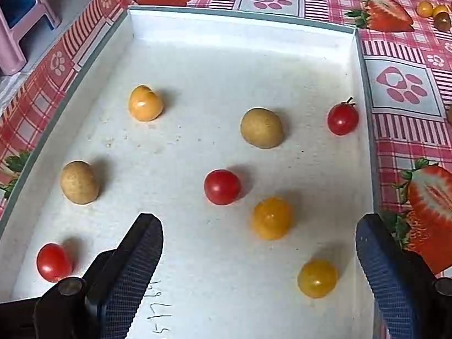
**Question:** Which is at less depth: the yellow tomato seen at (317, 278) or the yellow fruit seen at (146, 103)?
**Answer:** The yellow tomato, it seems.

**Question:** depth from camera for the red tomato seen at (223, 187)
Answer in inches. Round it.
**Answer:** That's 8 in.

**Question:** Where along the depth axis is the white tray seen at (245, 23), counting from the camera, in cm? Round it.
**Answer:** Roughly 29 cm.

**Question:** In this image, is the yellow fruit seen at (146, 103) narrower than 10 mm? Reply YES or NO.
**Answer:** NO.

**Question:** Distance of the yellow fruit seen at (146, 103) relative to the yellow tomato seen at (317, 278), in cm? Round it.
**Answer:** About 16 cm apart.

